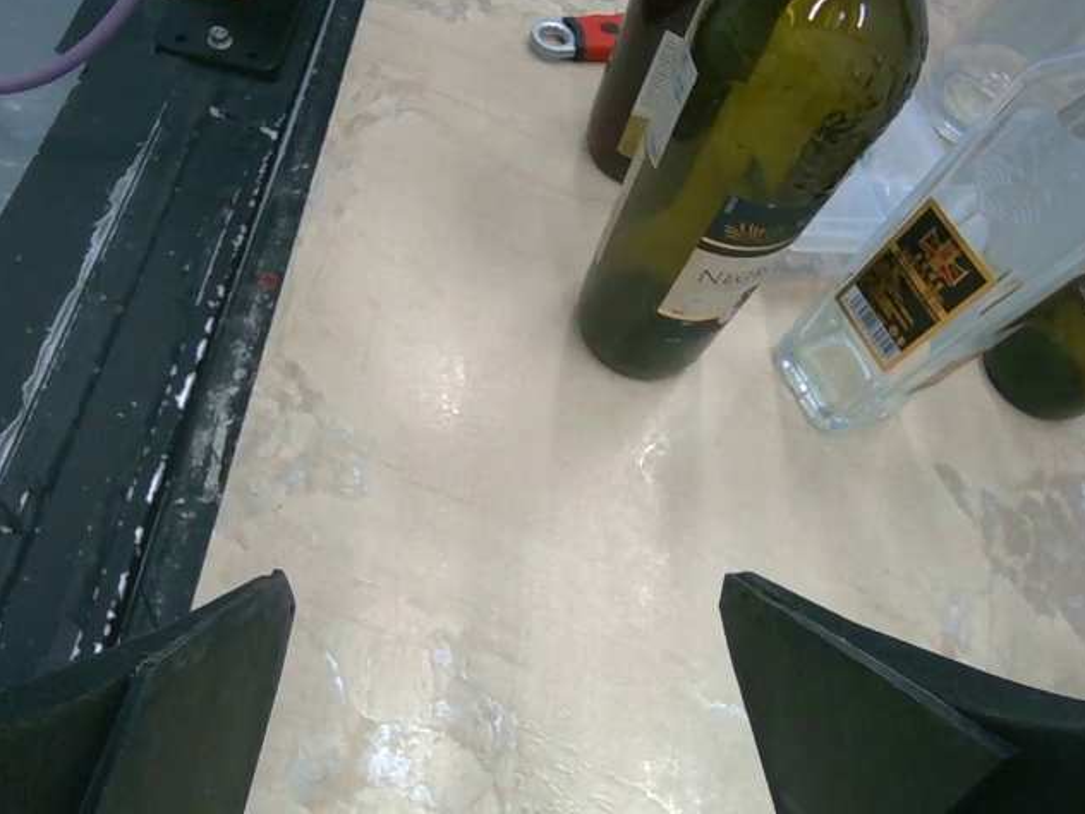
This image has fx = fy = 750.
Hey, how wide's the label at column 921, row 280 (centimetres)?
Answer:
4 centimetres
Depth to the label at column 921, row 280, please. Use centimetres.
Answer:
32 centimetres
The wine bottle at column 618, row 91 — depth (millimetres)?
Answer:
418 millimetres
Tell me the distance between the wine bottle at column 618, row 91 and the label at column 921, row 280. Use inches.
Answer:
8 inches
